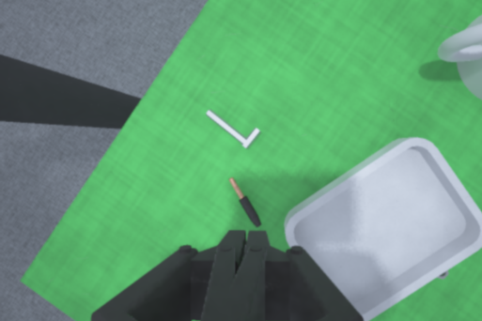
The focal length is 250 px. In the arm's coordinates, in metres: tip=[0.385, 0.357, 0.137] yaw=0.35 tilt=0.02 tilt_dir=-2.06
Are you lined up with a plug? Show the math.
Plug: pixel (246, 205)
Spot straight below the gripper: (256, 208)
Gap right in the image: about -0.007 m
Gap up in the image: about 0.005 m
Image right, in the arm's axes = (cos(yaw), sin(yaw)) = (cos(0.35), sin(0.35)) = (0.939, 0.343)
Image up, in the arm's axes = (-sin(yaw), cos(yaw)) = (-0.343, 0.939)
Move = gap right * image right + gap up * image up = -0.007 * (0.939, 0.343) + 0.005 * (-0.343, 0.939) = (-0.008, 0.002) m
Target = tip + move = (0.385, 0.357) + (-0.008, 0.002) = (0.377, 0.359) m
Length of the move = sqrt((-0.008)^2 + 0.002^2) = 0.008 m
Lined up (within 0.02 m)? 0.008 < 0.02, so yes
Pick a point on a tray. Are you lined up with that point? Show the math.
Tray: pixel (389, 225)
Spot straight below the gripper: (256, 208)
Gap right in the image: about 0.101 m
Gap up in the image: about -0.011 m
Image right, in the arm's axes = (cos(yaw), sin(yaw)) = (cos(0.35), sin(0.35)) = (0.939, 0.343)
Image up, in the arm's axes = (-sin(yaw), cos(yaw)) = (-0.343, 0.939)
Move = gap right * image right + gap up * image up = 0.101 * (0.939, 0.343) + (-0.011) * (-0.343, 0.939) = (0.099, 0.024) m
Target = tip + move = (0.385, 0.357) + (0.099, 0.024) = (0.484, 0.381) m
Length of the move = sqrt(0.099^2 + 0.024^2) = 0.102 m
Lined up (within 0.02 m)? 0.102 >= 0.02, so no
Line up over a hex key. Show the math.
Hex key: pixel (233, 130)
Spot straight below the gripper: (256, 208)
Gap right in the image: about -0.017 m
Gap up in the image: about 0.061 m
Image right, in the arm's axes = (cos(yaw), sin(yaw)) = (cos(0.35), sin(0.35)) = (0.939, 0.343)
Image up, in the arm's axes = (-sin(yaw), cos(yaw)) = (-0.343, 0.939)
Move = gap right * image right + gap up * image up = -0.017 * (0.939, 0.343) + 0.061 * (-0.343, 0.939) = (-0.037, 0.051) m
Target = tip + move = (0.385, 0.357) + (-0.037, 0.051) = (0.348, 0.408) m
Length of the move = sqrt((-0.037)^2 + 0.051^2) = 0.063 m
Lined up before moving (within 0.02 m)? 0.063 >= 0.02, so no
